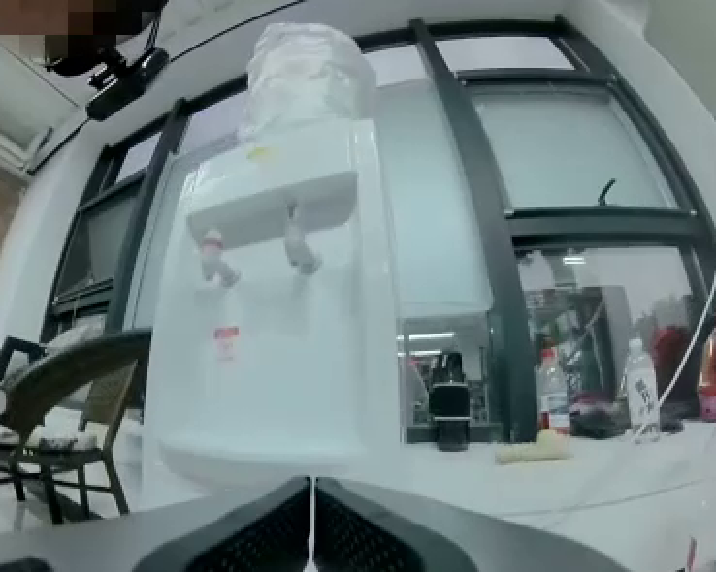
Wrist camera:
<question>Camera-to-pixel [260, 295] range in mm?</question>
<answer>333 mm.</answer>
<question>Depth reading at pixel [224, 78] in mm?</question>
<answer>1758 mm.</answer>
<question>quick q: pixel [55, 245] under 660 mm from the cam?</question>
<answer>No.</answer>
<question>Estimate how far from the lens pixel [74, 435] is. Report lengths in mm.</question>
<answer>343 mm.</answer>
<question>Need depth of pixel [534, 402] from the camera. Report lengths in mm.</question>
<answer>702 mm.</answer>
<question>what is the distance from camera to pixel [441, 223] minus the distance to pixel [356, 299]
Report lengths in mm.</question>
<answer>755 mm.</answer>
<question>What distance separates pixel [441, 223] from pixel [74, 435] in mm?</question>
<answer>1184 mm.</answer>
